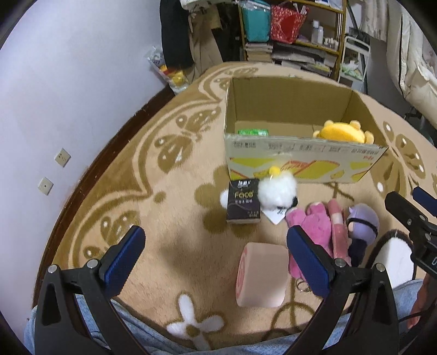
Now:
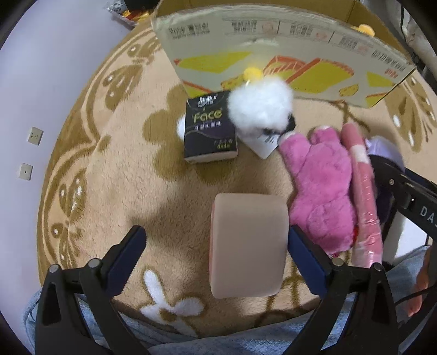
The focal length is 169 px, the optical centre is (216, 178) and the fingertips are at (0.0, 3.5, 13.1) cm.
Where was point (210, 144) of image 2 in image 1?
[244, 213]
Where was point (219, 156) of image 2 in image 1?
[249, 221]
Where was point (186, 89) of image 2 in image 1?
[230, 173]
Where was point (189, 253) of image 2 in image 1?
[221, 282]
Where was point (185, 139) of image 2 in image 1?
[228, 208]
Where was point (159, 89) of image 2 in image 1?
[207, 166]
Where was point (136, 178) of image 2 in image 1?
[188, 228]
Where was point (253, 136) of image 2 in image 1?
[270, 209]
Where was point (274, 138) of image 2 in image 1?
[283, 211]
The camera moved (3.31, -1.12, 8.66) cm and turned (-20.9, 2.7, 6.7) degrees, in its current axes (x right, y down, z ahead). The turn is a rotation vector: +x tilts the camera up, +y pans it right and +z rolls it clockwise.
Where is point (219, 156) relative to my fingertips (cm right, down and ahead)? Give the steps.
In image 1: (249, 221)
Lens distortion: too large to triangulate
Depth ≈ 14.2 cm
Right of the camera = (x − centre x) × depth / focal length = (219 − 216) × 14.2 / 169 = 0.3 cm
Down from the camera = (y − centre y) × depth / focal length = (156 − 178) × 14.2 / 169 = -1.8 cm
Offset = (right, down, depth) − fingertips = (0.3, -1.8, 14.2) − (0.0, 3.5, 13.1) = (0.3, -5.3, 1.1) cm
If I closed now, would that point be between the fingertips? no
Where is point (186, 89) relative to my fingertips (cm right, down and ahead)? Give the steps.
In image 1: (230, 173)
Lens distortion: too large to triangulate
Depth ≈ 14.9 cm
Right of the camera ≈ -3.0 cm
Down from the camera ≈ -8.8 cm
Offset = (right, down, depth) − fingertips = (-3.0, -8.8, 14.9) − (0.0, 3.5, 13.1) = (-3.0, -12.3, 1.8) cm
If I closed now, would that point be between the fingertips? no
